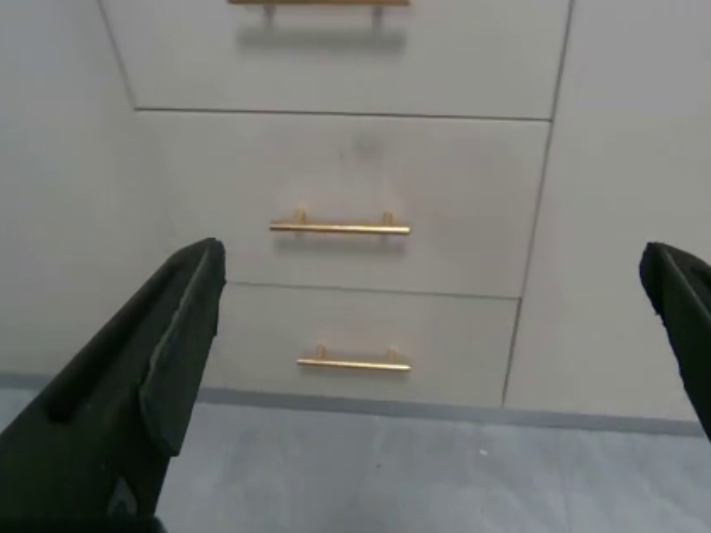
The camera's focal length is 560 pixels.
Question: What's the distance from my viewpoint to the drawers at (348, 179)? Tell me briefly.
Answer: The z-distance from the camera to the drawers at (348, 179) is 58.1 cm.

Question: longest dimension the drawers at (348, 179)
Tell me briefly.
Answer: The estimated length of the drawers at (348, 179) is 39.9 cm.

